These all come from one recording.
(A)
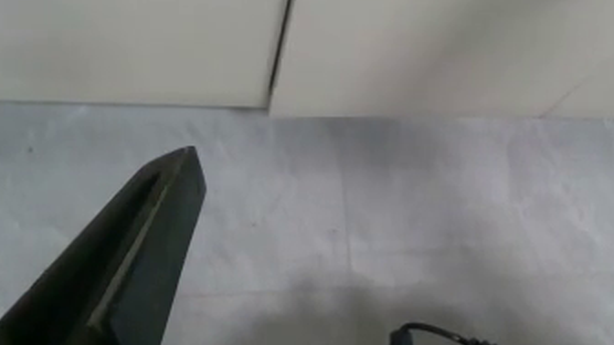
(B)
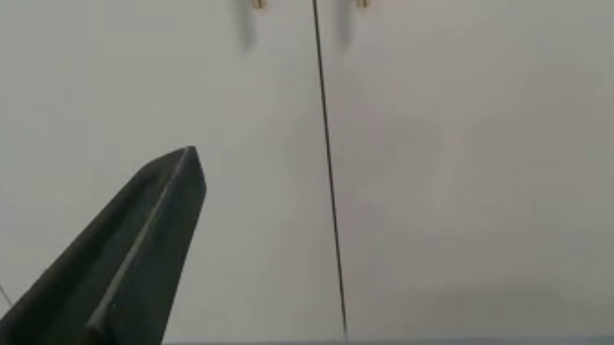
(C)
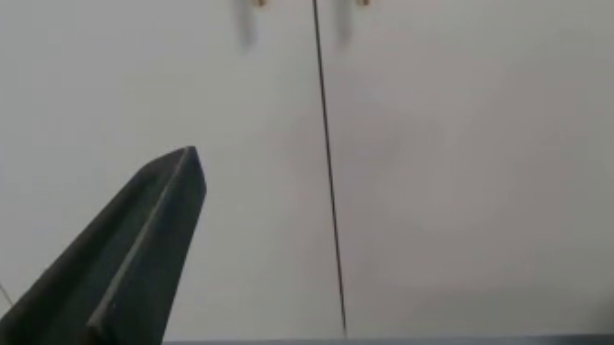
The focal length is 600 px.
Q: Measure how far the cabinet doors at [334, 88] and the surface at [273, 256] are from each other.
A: 21.7 centimetres
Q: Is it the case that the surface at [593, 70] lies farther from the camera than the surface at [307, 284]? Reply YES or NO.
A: NO
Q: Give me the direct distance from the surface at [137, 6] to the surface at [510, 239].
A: 42.1 centimetres
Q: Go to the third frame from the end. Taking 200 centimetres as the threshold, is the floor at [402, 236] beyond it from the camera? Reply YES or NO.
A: NO
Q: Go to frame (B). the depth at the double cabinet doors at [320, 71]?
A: 51.3 centimetres
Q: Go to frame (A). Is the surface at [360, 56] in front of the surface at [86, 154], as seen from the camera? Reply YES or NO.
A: YES
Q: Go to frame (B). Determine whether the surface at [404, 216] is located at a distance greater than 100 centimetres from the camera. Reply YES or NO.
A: NO
